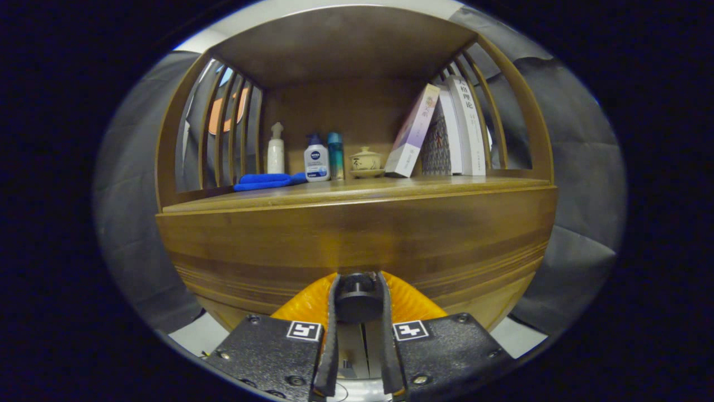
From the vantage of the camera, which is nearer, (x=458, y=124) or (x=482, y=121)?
(x=482, y=121)

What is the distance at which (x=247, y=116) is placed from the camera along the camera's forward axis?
0.361m

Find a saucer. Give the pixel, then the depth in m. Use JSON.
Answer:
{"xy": [367, 173], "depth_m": 0.401}

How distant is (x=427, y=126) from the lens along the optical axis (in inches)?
11.48

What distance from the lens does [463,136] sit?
29.8 cm

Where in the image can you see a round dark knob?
(357, 293)

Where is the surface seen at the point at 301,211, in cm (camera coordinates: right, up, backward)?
(-4.4, -0.9, -13.8)

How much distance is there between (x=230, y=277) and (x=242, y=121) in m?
0.415

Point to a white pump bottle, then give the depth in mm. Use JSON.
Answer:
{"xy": [275, 149], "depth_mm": 422}

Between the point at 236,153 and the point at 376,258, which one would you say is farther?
the point at 236,153

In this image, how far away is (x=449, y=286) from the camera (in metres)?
0.149

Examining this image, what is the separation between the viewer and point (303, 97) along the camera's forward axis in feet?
1.429

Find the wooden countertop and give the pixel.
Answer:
(390, 187)

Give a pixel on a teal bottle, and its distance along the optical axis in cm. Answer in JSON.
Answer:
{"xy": [335, 155], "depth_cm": 45.0}

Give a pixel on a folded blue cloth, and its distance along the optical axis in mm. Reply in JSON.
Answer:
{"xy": [267, 181], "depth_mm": 338}

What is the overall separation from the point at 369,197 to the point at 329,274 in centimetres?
8.4

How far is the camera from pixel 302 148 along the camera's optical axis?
46.9 centimetres

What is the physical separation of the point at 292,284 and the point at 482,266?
0.196m

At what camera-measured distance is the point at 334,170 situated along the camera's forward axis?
45.9 centimetres

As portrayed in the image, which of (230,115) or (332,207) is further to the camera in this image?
(230,115)

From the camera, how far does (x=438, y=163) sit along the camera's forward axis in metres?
0.376

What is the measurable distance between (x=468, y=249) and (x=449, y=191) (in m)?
0.069

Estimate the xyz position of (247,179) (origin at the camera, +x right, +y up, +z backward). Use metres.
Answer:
(-0.241, 0.055, -0.339)
